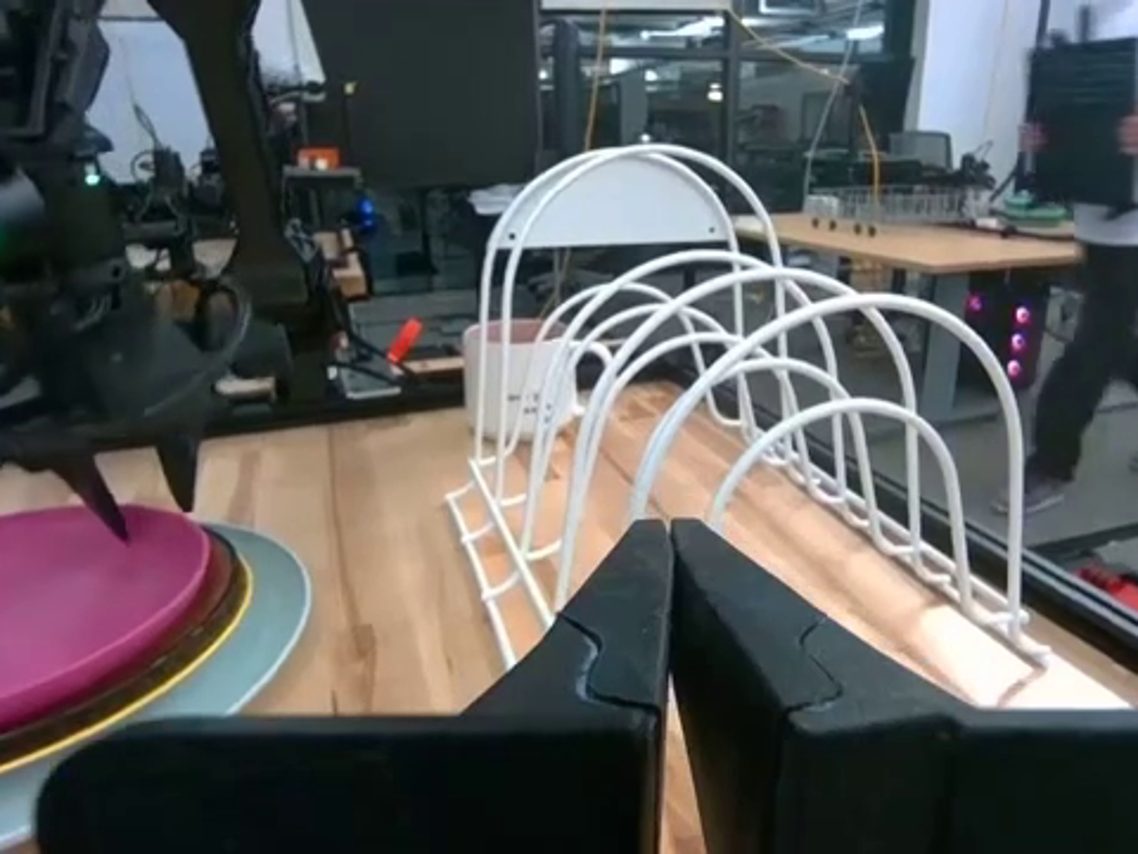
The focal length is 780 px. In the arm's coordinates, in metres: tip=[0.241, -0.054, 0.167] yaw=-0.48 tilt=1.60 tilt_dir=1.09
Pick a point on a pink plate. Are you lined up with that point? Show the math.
Pink plate: at (15, 606)
Where the gripper would land if it went straight down: below the image
Error right in the image ≈ -0.307 m
Error up in the image ≈ 0.227 m
Image right, in the arm's axes = (cos(yaw), sin(yaw)) = (cos(-0.48), sin(-0.48)) = (0.887, -0.462)
Image up, in the arm's axes = (-sin(yaw), cos(yaw)) = (0.462, 0.887)
Move = error right × image right + error up × image up = -0.307 × (0.887, -0.462) + 0.227 × (0.462, 0.887) = (-0.167, 0.343) m
Target = tip + move = (0.241, -0.054) + (-0.167, 0.343) = (0.074, 0.289) m
Distance to move = √((-0.167)² + 0.343²) = 0.381 m
Lined up (within 0.02 m)? 0.381 ≥ 0.02, so no
